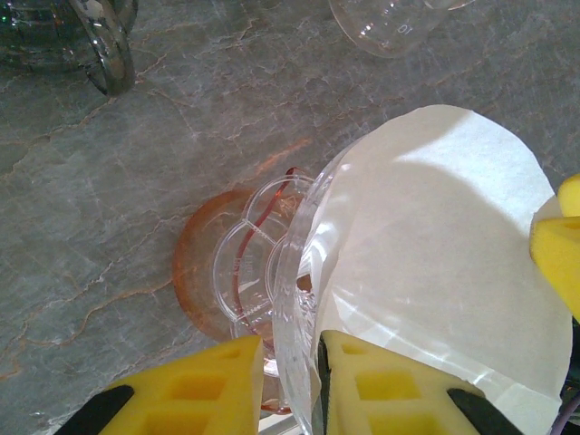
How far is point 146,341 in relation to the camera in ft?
0.726

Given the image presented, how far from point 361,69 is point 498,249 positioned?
9.01 inches

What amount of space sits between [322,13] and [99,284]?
0.868 ft

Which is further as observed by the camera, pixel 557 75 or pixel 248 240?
pixel 557 75

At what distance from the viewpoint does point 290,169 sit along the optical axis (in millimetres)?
271

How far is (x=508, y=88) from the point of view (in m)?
0.395

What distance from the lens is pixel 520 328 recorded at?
0.121 m

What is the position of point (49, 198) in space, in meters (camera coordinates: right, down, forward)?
(-0.136, -0.011, 0.203)

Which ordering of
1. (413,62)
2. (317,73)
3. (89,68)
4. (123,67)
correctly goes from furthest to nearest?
(413,62)
(317,73)
(89,68)
(123,67)

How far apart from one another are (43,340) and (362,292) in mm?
183

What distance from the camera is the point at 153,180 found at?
9.00 inches

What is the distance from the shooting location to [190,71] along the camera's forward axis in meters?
0.243

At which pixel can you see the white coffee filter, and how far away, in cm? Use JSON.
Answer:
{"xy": [436, 236], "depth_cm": 12.6}

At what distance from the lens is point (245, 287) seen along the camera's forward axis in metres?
0.248

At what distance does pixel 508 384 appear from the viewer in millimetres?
119

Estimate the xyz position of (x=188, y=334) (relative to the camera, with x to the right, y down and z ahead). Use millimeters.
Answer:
(-64, 76, 232)

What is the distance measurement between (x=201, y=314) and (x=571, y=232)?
202mm

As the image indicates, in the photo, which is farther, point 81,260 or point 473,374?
point 81,260
